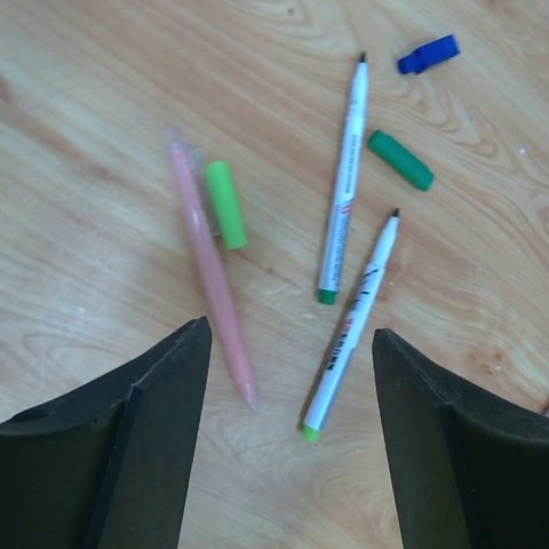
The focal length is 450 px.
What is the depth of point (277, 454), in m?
0.240
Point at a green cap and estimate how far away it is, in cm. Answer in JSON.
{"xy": [222, 191], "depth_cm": 21.3}
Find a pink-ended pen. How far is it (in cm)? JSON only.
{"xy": [199, 231], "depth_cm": 21.5}
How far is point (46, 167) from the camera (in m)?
0.203
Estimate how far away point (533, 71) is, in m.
0.273
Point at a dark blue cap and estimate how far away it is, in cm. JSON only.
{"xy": [440, 50], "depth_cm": 24.0}
